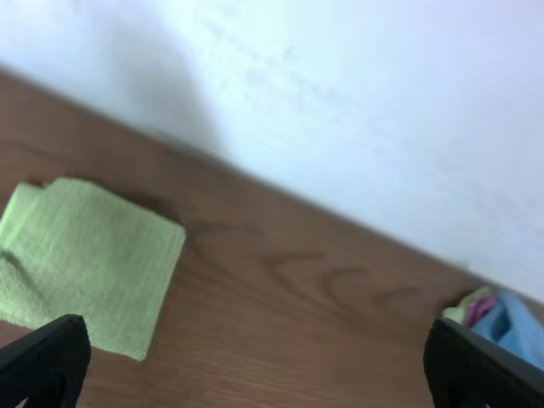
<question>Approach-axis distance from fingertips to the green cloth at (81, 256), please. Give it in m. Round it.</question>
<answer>0.20</answer>
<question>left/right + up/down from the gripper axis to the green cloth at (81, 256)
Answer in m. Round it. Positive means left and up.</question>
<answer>0.15, -0.11</answer>
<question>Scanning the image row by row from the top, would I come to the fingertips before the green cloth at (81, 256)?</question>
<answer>no</answer>
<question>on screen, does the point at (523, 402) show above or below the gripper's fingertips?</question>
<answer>below</answer>
